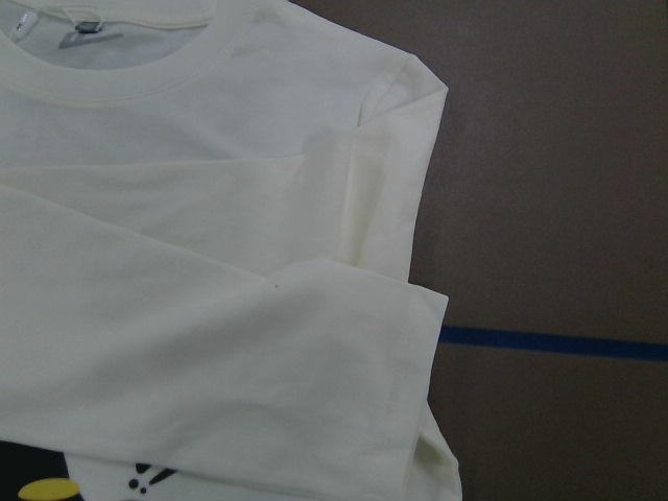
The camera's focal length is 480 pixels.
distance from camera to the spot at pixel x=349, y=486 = 25 cm
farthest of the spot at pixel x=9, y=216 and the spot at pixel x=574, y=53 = the spot at pixel x=574, y=53
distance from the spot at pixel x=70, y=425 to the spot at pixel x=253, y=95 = 21 cm
